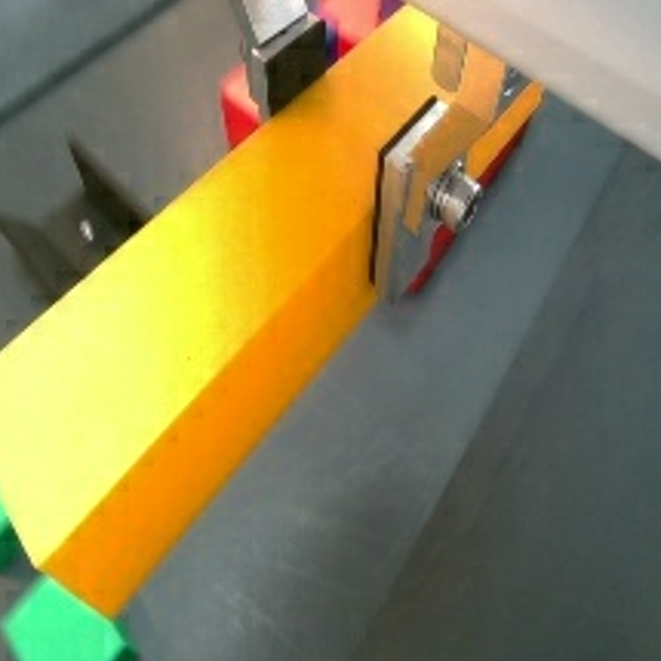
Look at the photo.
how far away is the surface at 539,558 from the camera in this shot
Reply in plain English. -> The surface at 539,558 has a depth from the camera of 25.2cm.
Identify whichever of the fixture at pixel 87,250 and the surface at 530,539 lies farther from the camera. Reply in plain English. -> From the camera's viewpoint, the farther of the fixture at pixel 87,250 and the surface at 530,539 is the fixture at pixel 87,250.
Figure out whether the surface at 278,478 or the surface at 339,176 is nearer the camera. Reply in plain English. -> Of the surface at 339,176 and the surface at 278,478, the lower depth value goes to the surface at 339,176.
